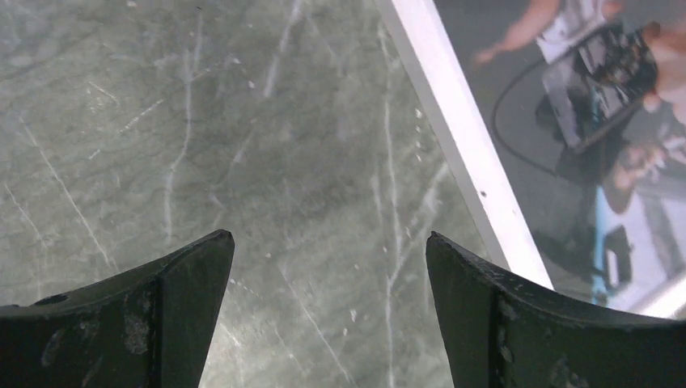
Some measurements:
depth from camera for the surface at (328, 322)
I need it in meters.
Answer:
0.234m
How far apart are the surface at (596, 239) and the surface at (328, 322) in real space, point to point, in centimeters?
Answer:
23.4cm
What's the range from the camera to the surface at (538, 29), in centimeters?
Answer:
25.8cm
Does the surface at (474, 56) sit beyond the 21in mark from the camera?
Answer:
no
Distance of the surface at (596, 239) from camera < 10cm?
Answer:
no
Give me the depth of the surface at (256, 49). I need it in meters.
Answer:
0.209m
